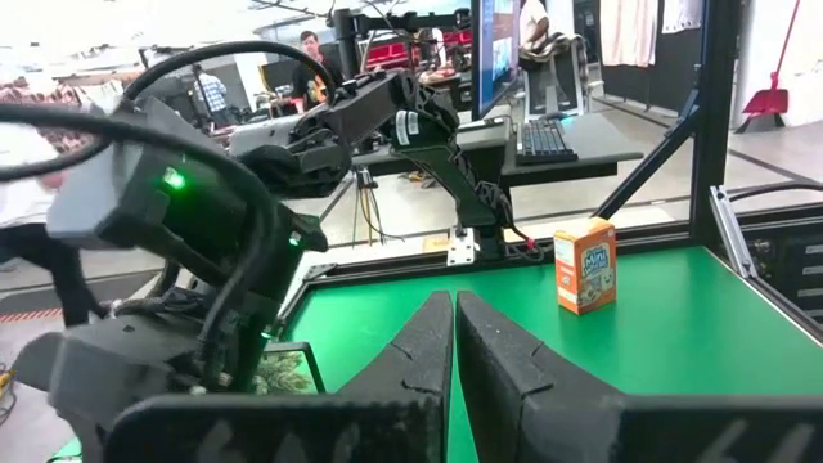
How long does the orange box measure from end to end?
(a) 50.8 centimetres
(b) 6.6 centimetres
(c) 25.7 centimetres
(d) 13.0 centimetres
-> d
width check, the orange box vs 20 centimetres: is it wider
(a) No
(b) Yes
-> a
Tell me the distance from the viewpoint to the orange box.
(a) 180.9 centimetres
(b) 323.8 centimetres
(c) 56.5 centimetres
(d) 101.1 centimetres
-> c
